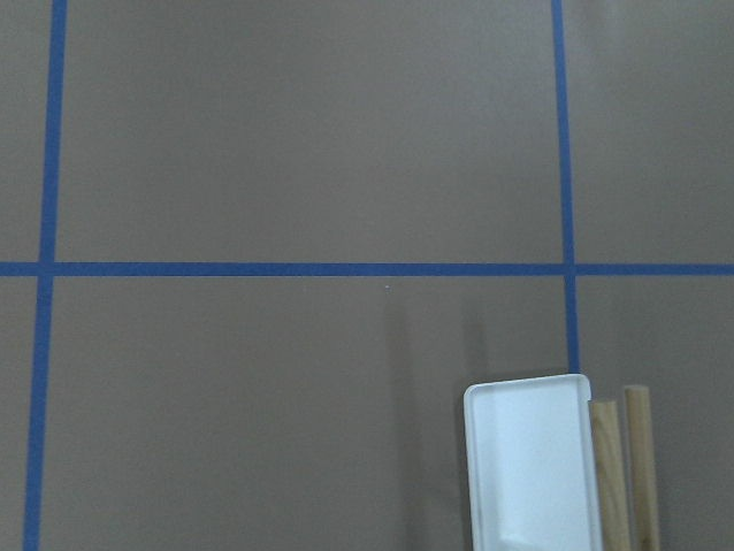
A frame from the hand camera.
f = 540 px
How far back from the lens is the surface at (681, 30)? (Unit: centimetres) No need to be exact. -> 52 centimetres from the camera.
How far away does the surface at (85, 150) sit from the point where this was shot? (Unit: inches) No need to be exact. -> It's roughly 15 inches from the lens.
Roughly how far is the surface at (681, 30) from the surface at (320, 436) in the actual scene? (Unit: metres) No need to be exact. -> About 0.51 metres, straight-line.
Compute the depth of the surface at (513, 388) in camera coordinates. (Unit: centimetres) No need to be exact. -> It's roughly 44 centimetres from the lens.
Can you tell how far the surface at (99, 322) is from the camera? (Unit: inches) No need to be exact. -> 15 inches.
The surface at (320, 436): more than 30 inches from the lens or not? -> No.
